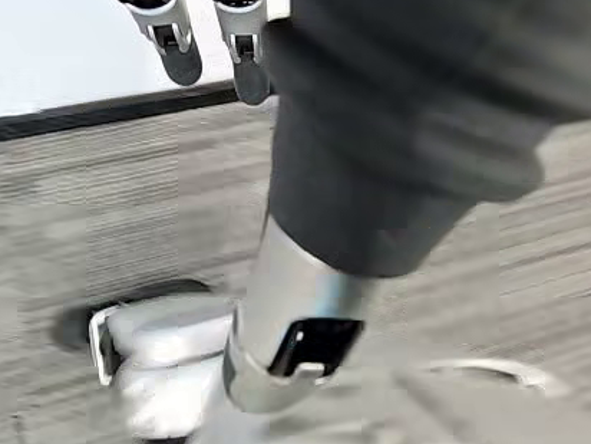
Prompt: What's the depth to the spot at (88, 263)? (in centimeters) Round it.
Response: 58

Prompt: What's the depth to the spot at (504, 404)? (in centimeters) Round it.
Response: 15

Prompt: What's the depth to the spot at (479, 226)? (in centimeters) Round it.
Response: 68

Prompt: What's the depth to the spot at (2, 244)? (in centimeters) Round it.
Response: 57

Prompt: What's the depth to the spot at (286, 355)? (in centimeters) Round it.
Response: 10

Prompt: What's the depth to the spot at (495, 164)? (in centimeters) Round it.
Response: 7

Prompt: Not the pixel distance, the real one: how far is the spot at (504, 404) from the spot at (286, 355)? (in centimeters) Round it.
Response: 9

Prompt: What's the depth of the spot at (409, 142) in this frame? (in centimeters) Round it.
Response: 7

